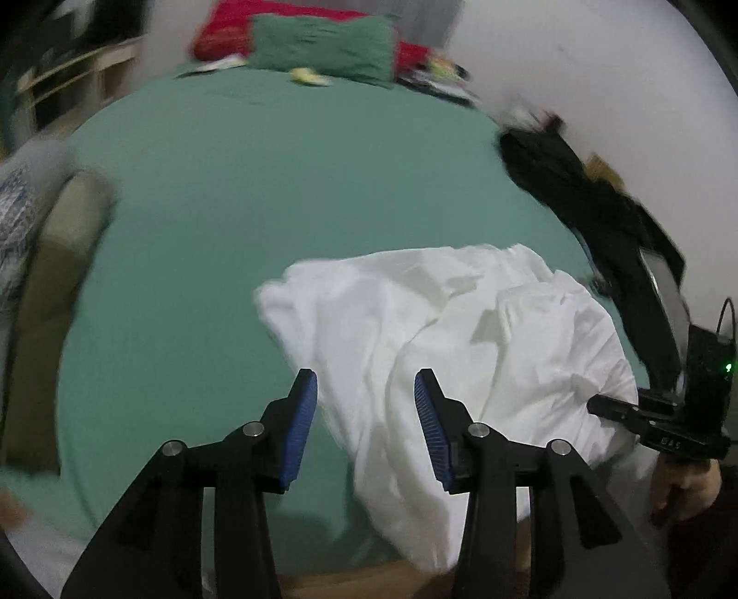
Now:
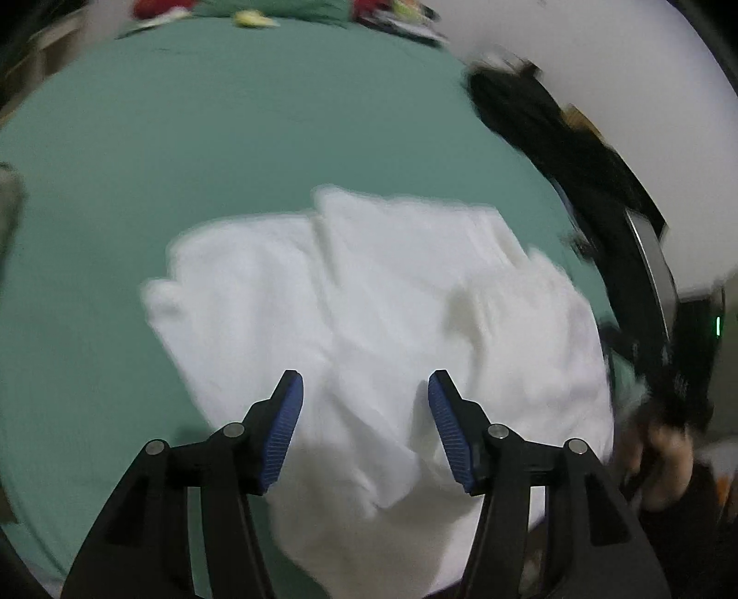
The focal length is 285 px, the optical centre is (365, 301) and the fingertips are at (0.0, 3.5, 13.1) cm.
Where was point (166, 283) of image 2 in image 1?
[278, 284]
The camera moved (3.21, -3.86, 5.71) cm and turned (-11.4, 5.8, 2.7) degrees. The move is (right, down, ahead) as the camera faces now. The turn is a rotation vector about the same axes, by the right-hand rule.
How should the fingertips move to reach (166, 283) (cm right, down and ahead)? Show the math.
Match in image 1: (278, 284)
Lens distortion: too large to triangulate
Depth by eye ≈ 13.7 cm
Right of the camera ≈ -11.7 cm
Down from the camera ≈ -1.1 cm
Offset = (right, down, depth) - fingertips = (-11.7, -1.1, 13.7) - (0.0, 3.5, 13.1) = (-11.7, -4.6, 0.6) cm
Between the fingers? no
